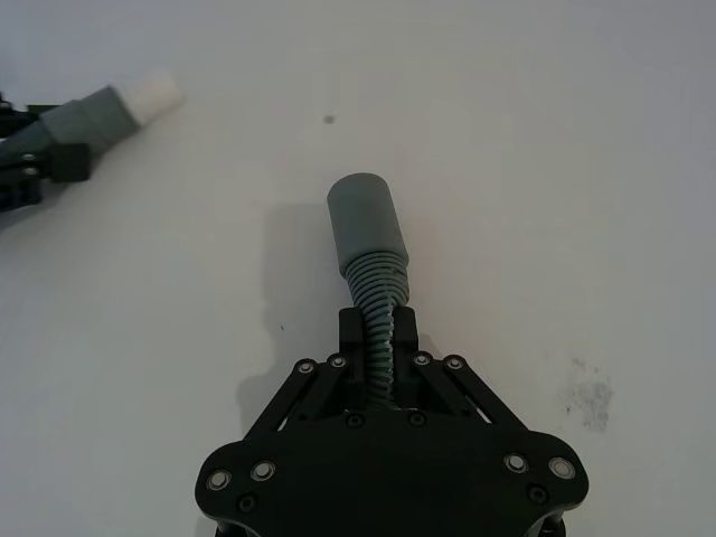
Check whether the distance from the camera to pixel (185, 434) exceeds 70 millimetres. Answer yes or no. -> yes
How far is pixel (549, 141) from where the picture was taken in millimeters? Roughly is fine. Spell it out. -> one hundred ninety-seven millimetres
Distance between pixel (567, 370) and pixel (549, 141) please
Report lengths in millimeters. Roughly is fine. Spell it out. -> one hundred two millimetres
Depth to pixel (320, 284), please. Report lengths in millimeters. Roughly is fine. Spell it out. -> one hundred eighty millimetres
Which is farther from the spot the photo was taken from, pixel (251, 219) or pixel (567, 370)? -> pixel (251, 219)
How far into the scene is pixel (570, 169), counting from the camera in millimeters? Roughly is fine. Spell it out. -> one hundred ninety millimetres
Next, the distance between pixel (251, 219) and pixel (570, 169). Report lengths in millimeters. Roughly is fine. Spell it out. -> one hundred forty-one millimetres
